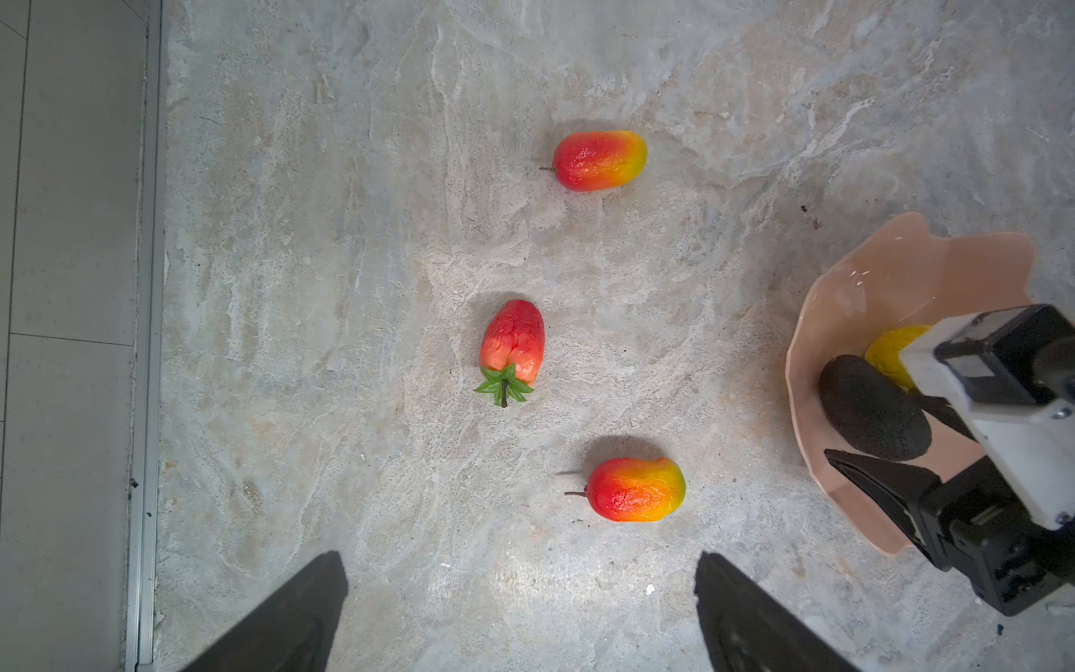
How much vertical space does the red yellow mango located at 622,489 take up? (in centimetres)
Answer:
2.7 cm
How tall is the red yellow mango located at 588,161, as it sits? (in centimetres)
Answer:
3.8 cm
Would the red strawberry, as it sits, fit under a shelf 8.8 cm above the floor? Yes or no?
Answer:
Yes
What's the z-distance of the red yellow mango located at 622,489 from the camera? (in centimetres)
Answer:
30.3 cm
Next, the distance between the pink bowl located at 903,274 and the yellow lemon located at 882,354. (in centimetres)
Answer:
8.1 cm
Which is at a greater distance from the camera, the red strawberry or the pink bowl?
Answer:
The pink bowl
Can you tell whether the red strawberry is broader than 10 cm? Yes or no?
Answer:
No
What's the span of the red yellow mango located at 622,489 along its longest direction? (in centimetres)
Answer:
8.2 cm
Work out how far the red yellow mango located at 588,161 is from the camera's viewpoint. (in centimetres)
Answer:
30.8 cm
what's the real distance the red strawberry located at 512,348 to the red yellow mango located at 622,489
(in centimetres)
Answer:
13.9 cm
